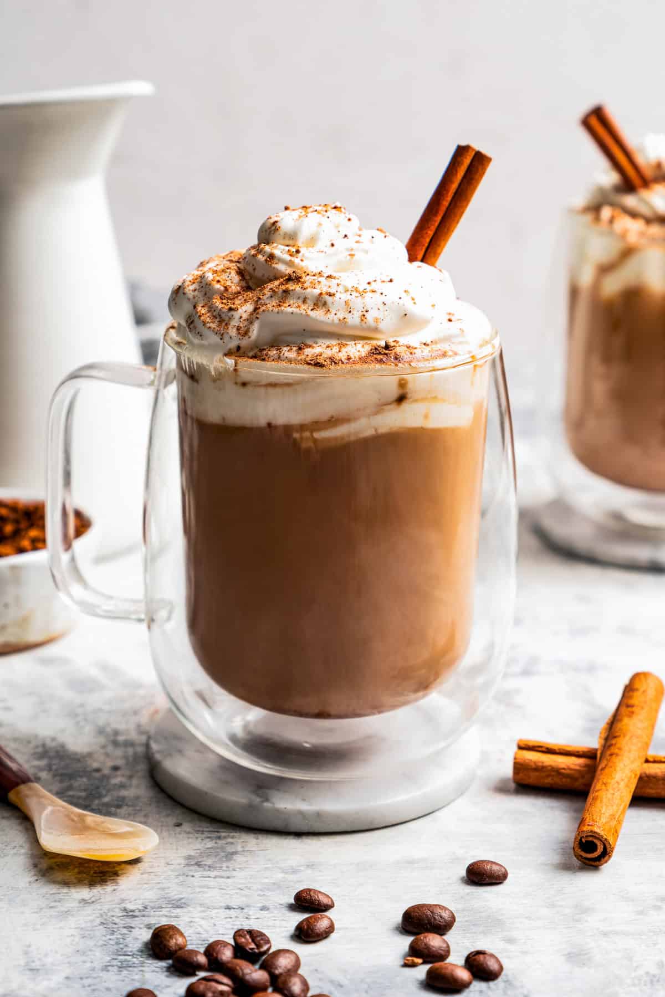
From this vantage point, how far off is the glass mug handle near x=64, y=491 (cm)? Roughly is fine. 49 cm
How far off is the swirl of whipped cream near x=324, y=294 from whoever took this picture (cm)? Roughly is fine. 42 cm
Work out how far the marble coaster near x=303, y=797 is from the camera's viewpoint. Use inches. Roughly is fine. 18 in
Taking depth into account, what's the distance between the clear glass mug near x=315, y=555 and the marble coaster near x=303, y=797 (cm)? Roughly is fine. 6 cm
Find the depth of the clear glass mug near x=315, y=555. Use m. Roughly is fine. 0.43 m
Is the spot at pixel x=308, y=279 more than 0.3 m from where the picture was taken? Yes
